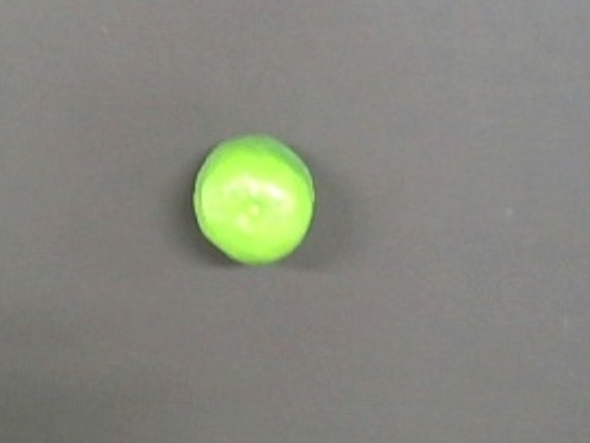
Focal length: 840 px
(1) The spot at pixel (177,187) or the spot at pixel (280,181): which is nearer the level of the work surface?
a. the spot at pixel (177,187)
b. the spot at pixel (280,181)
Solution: a. the spot at pixel (177,187)
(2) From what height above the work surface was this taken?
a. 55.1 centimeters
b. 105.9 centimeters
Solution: a. 55.1 centimeters
